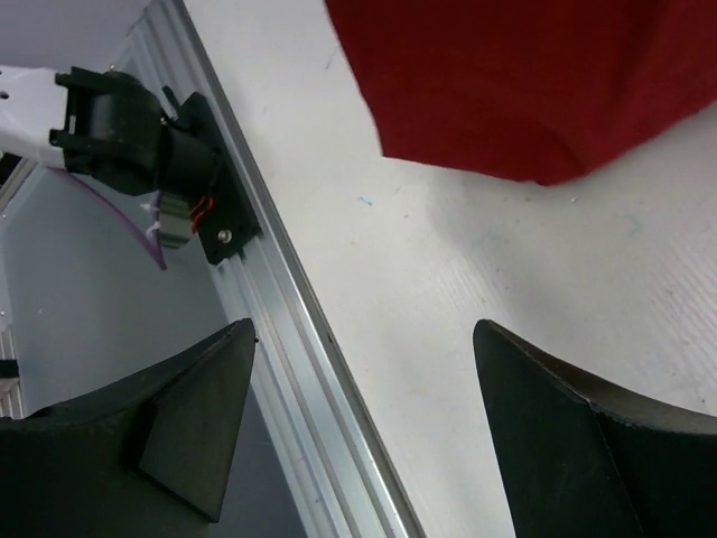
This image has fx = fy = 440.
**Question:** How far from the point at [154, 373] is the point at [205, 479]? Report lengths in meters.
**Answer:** They're about 0.029 m apart.

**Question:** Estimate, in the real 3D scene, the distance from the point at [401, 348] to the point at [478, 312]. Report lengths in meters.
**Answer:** Just about 0.066 m.

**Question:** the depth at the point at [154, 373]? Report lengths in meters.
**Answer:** Somewhere near 0.095 m.

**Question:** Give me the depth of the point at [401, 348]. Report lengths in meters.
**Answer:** Approximately 0.339 m.

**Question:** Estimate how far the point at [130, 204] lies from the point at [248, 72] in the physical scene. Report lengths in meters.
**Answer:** 0.229 m or so.

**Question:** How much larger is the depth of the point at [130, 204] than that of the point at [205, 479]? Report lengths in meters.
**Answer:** Roughly 0.447 m.

